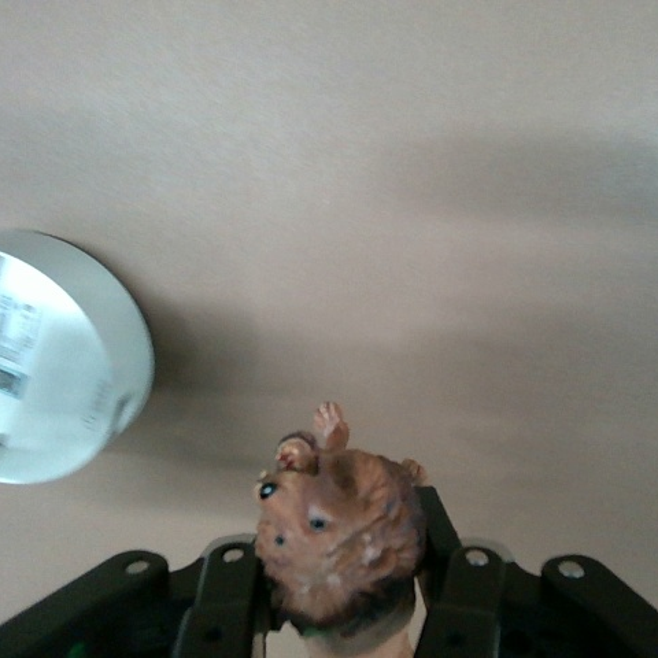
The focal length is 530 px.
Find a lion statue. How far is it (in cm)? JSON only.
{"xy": [340, 529], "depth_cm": 10.0}
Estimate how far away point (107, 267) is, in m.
0.255
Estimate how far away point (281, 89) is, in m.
0.226
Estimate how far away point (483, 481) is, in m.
0.286
